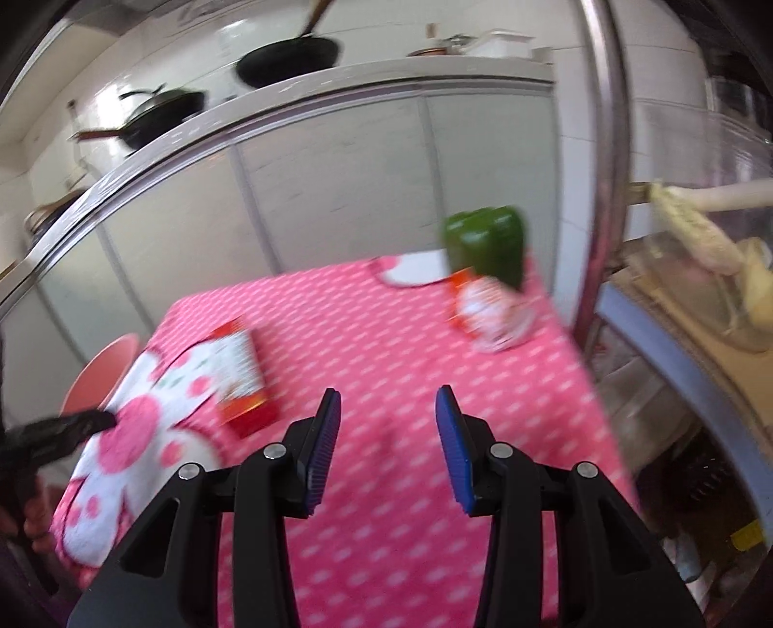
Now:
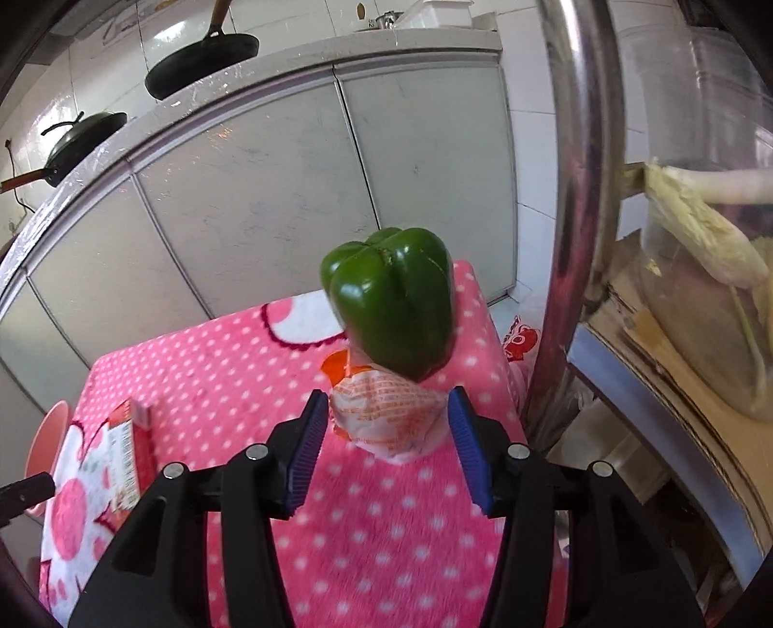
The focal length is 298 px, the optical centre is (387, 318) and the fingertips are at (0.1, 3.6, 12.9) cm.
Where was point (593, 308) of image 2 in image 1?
[612, 271]
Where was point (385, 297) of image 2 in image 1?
[493, 242]
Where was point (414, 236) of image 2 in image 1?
[510, 210]
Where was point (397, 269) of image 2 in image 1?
[499, 228]
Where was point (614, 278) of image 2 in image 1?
[627, 257]
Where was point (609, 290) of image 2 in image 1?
[624, 263]
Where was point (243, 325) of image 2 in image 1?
[354, 271]
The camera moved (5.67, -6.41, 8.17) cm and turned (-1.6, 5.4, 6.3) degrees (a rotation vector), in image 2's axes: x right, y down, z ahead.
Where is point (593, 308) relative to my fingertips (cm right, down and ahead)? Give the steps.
Same point in image 1: (612, 271)
Lens distortion: too large to triangulate
Estimated depth ≈ 14.7 cm
Right of the camera ≈ 12.3 cm
Down from the camera ≈ -0.6 cm
Offset = (right, down, depth) − fingertips = (12.3, -0.6, 14.7) − (0.1, 3.6, 12.9) = (12.2, -4.2, 1.8) cm
Would closing now pinch that exact spot? no
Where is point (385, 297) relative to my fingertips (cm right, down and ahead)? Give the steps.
Same point in image 1: (493, 242)
Lens distortion: too large to triangulate
Estimated depth ≈ 14.2 cm
Right of the camera = (x − centre x) × depth ÷ focal length = (385 − 387) × 14.2 ÷ 298 = -0.1 cm
Down from the camera = (y − centre y) × depth ÷ focal length = (297 − 318) × 14.2 ÷ 298 = -1.0 cm
Offset = (right, down, depth) − fingertips = (-0.1, -1.0, 14.2) − (0.1, 3.6, 12.9) = (-0.2, -4.6, 1.3) cm
Would closing now pinch that exact spot? no
